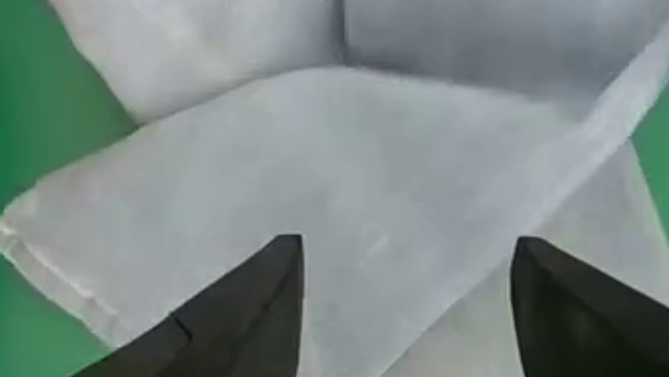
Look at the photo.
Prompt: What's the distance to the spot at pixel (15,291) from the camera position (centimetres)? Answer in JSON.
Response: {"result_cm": 36.7}

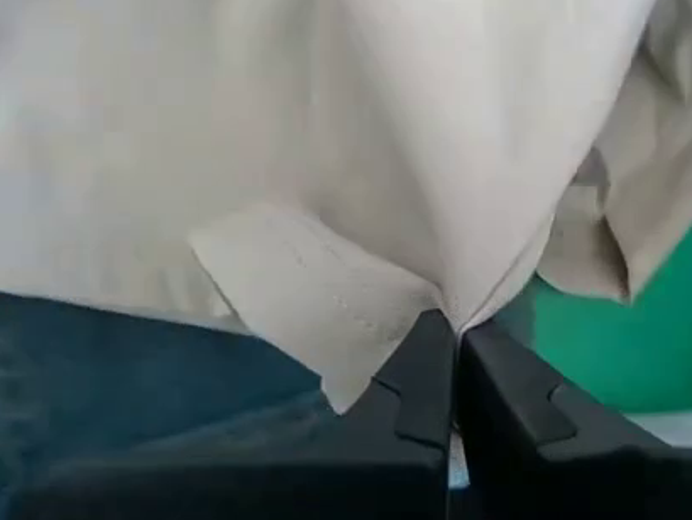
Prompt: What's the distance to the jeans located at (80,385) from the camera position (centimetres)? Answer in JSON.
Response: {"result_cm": 27.4}

